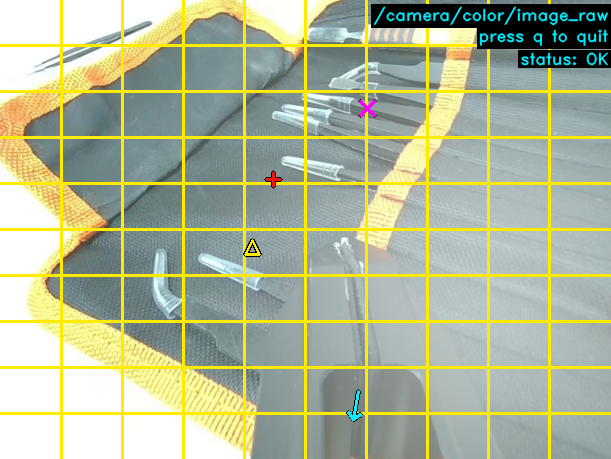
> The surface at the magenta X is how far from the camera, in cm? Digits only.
15.8
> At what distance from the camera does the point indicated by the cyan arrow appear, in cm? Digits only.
6.0
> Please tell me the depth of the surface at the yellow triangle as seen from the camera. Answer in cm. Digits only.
12.1
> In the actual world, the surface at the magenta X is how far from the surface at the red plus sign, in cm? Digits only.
5.2
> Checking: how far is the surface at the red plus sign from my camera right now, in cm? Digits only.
14.2
